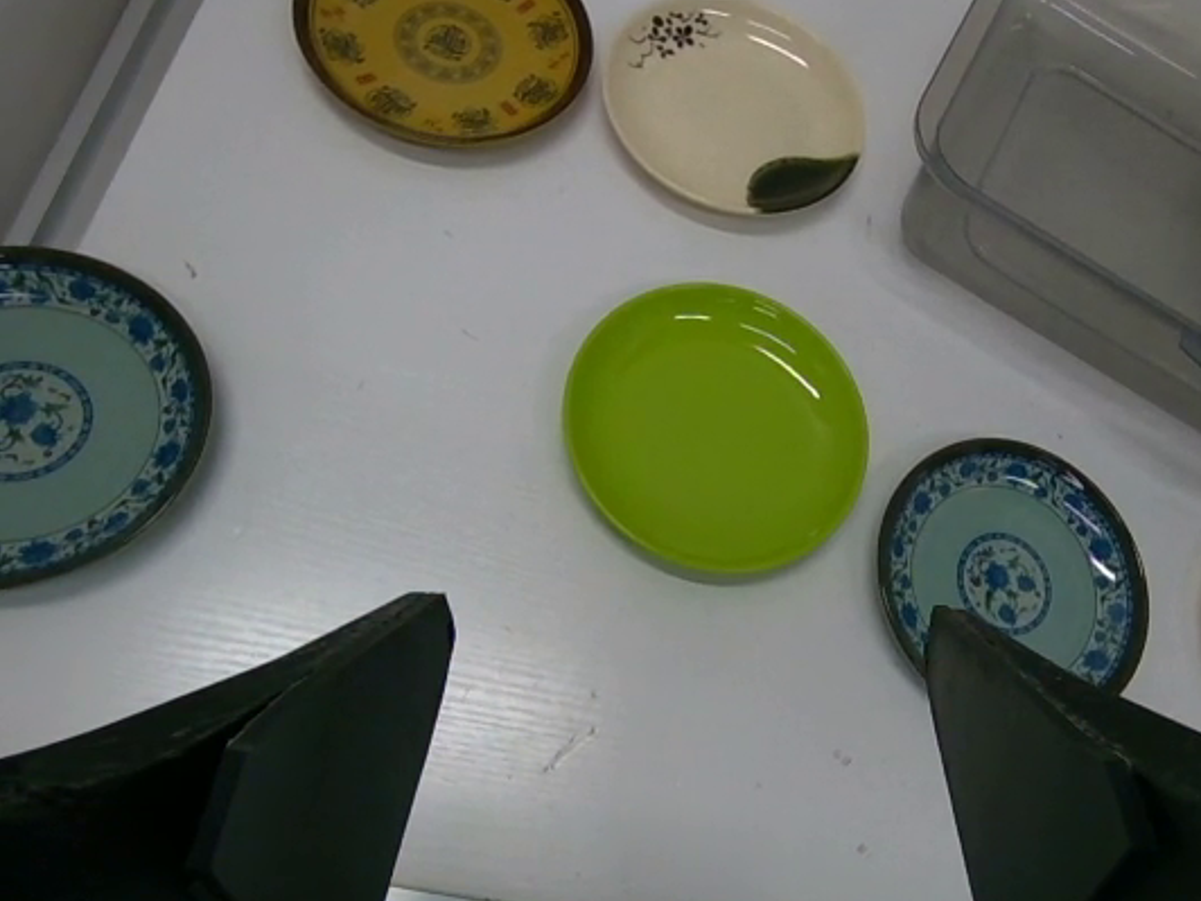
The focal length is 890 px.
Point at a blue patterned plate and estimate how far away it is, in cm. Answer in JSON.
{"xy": [102, 385], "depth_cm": 37.3}
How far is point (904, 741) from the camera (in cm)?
41.6
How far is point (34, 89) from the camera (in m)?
0.413
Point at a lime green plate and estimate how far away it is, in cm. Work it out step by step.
Position in the image: (714, 425)
Edge pixels: (565, 430), (865, 430)
Apparent span = 865 − 565 = 300 px
Real span ≈ 15.0 cm
Distance = focal length × real span / apparent span = 890 × 15.0 / 300 = 44.5 cm
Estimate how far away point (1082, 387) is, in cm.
50.4
